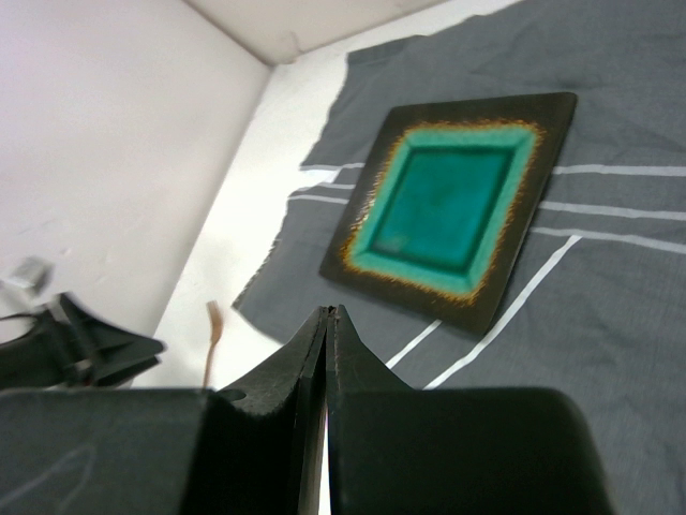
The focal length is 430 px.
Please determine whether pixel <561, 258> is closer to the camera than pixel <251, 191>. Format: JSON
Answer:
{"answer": true}
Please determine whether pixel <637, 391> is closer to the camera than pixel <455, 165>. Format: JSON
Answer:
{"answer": true}
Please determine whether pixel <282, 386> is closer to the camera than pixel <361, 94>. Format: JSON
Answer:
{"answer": true}
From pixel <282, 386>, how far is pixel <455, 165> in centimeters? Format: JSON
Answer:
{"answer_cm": 36.0}
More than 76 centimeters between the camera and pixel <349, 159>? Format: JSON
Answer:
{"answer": false}
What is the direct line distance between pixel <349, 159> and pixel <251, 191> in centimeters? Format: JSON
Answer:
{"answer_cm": 23.8}
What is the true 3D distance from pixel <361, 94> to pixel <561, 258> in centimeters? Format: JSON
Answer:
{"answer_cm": 34.0}
